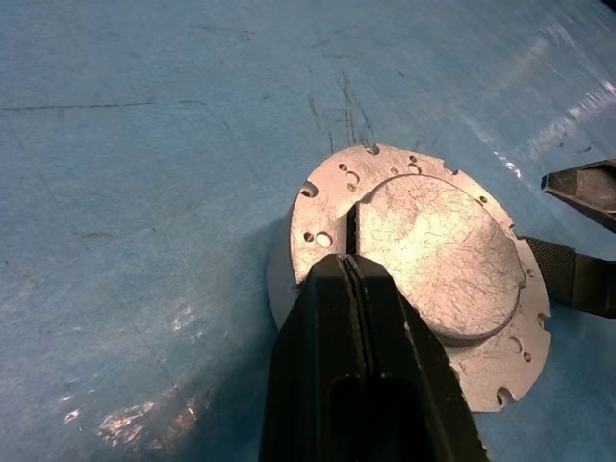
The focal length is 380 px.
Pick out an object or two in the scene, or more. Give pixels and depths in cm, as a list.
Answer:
- lid [433, 254]: 11.5 cm

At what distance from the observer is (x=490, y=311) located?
11.2cm

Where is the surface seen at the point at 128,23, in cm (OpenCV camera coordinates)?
(-8.8, -10.3, 18.3)

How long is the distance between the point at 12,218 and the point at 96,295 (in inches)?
1.42

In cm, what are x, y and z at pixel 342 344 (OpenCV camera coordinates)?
(0.6, 1.9, 6.5)

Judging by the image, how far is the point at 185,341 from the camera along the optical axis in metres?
0.121

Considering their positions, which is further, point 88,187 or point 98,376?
point 88,187

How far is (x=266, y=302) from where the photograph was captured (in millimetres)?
139

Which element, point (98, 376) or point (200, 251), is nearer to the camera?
point (98, 376)

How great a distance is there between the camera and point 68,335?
109 mm

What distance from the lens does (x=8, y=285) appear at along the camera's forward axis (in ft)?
0.358

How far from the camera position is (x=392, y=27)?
0.302 metres

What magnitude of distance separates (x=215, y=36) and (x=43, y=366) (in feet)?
0.591

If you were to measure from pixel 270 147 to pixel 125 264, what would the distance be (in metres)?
0.088

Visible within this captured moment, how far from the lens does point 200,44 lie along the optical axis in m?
0.198

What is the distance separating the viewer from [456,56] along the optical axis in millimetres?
321

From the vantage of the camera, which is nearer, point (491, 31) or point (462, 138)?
point (462, 138)

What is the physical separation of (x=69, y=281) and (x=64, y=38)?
0.375 feet
